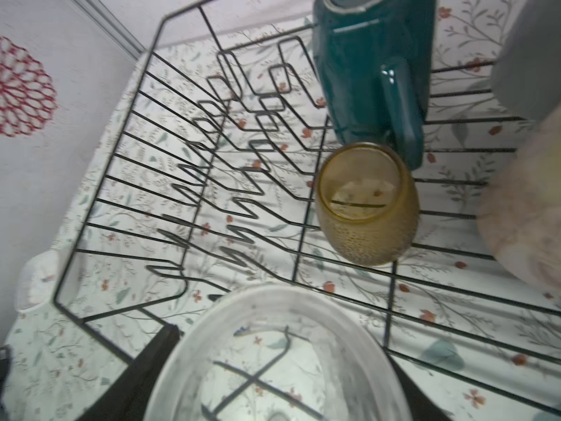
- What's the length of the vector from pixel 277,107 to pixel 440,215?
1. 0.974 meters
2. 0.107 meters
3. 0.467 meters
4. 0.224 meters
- 4.
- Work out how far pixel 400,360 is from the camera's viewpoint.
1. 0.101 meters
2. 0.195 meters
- 2.
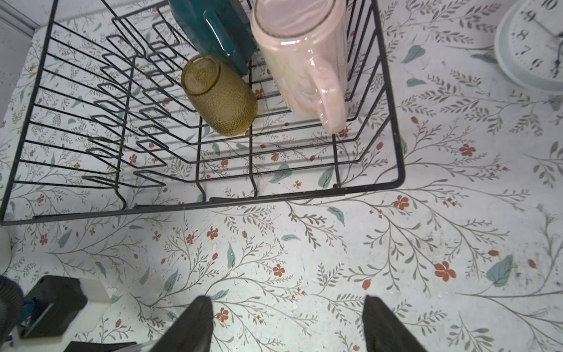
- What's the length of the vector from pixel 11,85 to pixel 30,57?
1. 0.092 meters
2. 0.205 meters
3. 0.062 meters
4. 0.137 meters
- 1.
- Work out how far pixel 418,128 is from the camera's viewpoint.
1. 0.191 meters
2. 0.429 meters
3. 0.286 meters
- 3.
